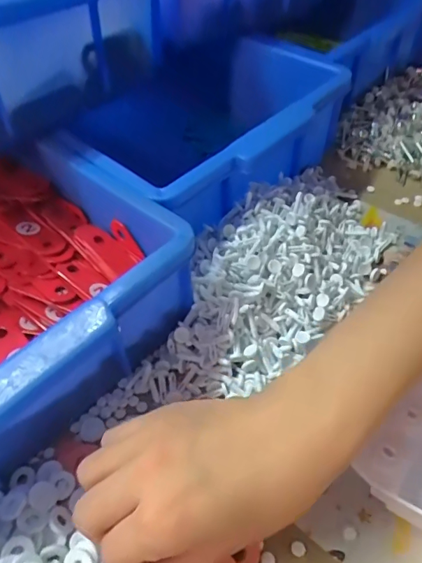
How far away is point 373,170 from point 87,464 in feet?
1.31

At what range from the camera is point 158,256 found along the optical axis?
0.838 feet

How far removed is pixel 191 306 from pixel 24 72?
0.647 ft

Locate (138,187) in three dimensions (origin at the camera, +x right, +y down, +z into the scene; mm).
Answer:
(-49, -64, 303)

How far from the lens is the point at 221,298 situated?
30.9cm

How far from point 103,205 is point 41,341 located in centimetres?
13.1

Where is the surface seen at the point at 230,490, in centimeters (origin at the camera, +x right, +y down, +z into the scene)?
(0.8, 8.5, 18.1)

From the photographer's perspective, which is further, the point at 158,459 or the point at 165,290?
the point at 165,290

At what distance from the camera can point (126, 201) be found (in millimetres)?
295

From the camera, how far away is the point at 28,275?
323 millimetres

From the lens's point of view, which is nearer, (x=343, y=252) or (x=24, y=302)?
(x=24, y=302)

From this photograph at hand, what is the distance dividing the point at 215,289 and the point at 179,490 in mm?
158

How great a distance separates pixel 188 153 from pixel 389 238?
9.24 inches

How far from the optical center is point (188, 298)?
0.32 meters

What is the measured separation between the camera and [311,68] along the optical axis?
42.9 centimetres

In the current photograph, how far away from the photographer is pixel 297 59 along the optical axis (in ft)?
1.40

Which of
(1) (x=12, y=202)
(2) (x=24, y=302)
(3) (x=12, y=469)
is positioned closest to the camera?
(3) (x=12, y=469)

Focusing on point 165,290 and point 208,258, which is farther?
point 208,258

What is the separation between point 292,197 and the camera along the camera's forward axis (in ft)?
1.28

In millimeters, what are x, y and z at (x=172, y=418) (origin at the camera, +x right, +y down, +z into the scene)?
(-18, 64, 211)

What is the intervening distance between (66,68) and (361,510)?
35.6cm

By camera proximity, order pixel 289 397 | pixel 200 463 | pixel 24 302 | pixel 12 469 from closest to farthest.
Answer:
pixel 200 463, pixel 289 397, pixel 12 469, pixel 24 302

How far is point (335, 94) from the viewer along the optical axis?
40.2 centimetres
